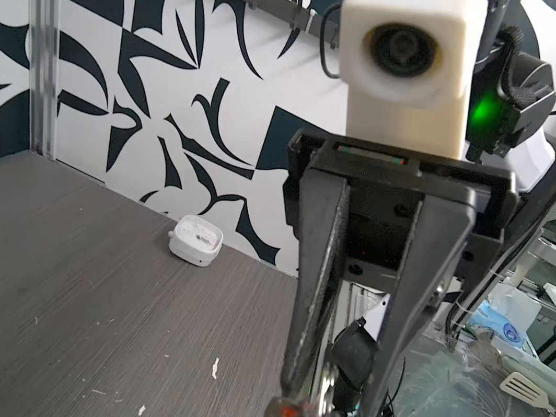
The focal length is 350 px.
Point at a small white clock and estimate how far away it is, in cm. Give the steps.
Pixel: (195, 238)
Opposite edges: (174, 229), (218, 252)
Size in pixels = √((218 - 174)² + (252 - 229)²) = 50 px
Real size ≈ 9.2 cm
Distance from the camera = focal length × real size / size in pixels = 350 × 9.2 / 50 = 64.4 cm
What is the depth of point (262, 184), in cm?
77.3
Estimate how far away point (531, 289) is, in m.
1.221
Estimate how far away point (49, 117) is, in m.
0.770
